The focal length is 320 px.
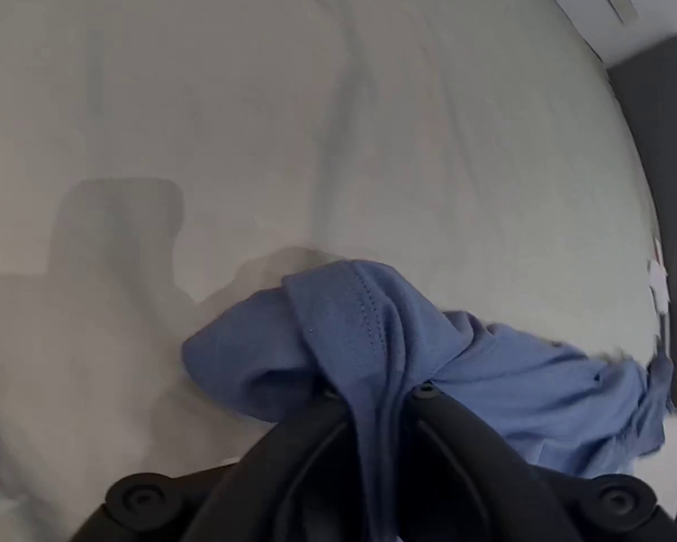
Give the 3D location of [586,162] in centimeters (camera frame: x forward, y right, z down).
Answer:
(38.3, 39.1, -16.2)

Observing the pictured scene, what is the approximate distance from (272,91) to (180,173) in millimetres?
66

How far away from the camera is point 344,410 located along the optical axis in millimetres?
85

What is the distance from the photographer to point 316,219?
0.151m

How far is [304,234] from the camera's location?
0.147m

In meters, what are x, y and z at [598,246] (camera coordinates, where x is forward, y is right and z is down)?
(0.345, 0.357, -0.023)

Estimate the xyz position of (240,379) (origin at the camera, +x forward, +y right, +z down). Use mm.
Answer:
(106, -35, 38)

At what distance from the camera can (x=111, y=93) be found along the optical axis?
0.351 feet

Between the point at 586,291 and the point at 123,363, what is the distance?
16.31 inches

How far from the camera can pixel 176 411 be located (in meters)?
0.112

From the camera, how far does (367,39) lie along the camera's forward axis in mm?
184

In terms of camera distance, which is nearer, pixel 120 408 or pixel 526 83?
pixel 120 408

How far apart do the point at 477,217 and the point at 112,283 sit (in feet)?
0.710

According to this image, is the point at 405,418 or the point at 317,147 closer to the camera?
the point at 405,418

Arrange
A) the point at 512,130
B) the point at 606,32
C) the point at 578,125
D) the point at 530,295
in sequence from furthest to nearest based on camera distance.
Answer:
the point at 606,32, the point at 578,125, the point at 512,130, the point at 530,295

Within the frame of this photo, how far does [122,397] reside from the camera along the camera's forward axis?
10.2 cm

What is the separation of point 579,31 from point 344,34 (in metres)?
1.537

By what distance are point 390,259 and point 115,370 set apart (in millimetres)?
138

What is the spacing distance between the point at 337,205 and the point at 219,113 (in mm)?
73

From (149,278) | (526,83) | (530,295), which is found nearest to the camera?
(149,278)

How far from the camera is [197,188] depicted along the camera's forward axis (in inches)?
4.94

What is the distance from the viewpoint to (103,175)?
106mm

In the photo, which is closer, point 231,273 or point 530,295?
point 231,273
